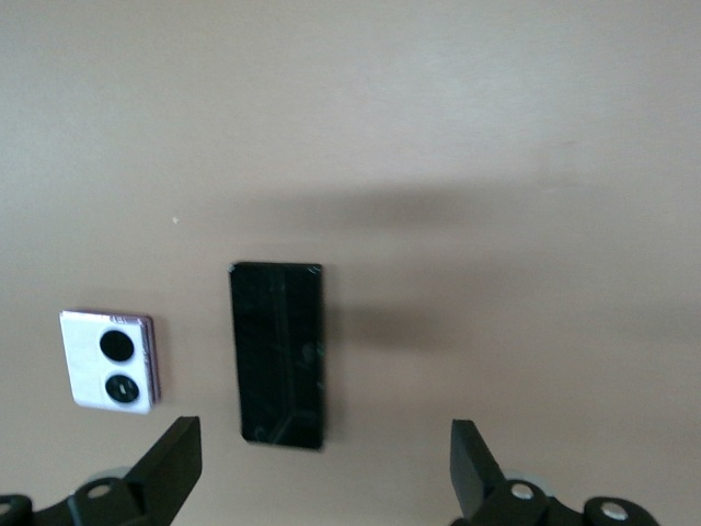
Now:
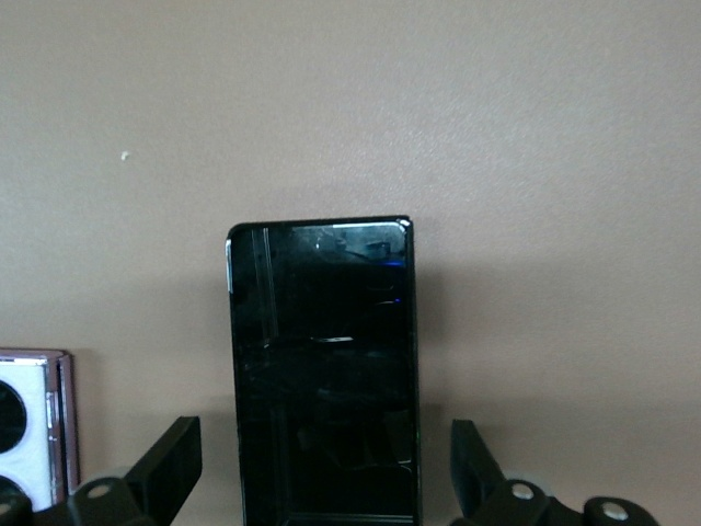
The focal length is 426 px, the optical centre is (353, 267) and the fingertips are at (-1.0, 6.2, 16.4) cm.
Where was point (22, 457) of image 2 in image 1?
[133, 367]
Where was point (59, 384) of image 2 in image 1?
[147, 335]
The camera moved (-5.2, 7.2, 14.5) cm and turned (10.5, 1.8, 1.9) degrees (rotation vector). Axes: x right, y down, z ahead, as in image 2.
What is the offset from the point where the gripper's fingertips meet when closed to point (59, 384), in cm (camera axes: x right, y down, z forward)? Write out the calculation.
Match in image 1: (147, 335)
Lens distortion: small
Without the rotation = (147, 335) rotated by (-10.5, -1.8, -1.9) degrees = (123, 428)
Shift in x = 123 - 59 = 64 px
Pixels from centre = 123 - 353 = -230 px
Depth = (focal length * move right - pixels from centre * move ahead) / shift = (426 * (-5.2) - (-230) * 14.5) / 64 = (-2215.2 - (-3335)) / 64 = 1119.8 / 64 = 17.5 cm
Right of the camera = (x - centre x) * depth / focal length = (59 - 353) * 17.5 / 426 = -12.1 cm
Down from the camera = (y - centre y) * depth / focal length = (384 - 267) * 17.5 / 426 = 4.8 cm
Offset = (right, down, depth) - fingertips = (-12.1, 4.8, 17.5) - (-1.0, 6.2, 16.4) = (-11.1, -1.4, 1.1) cm
Between the fingers? no
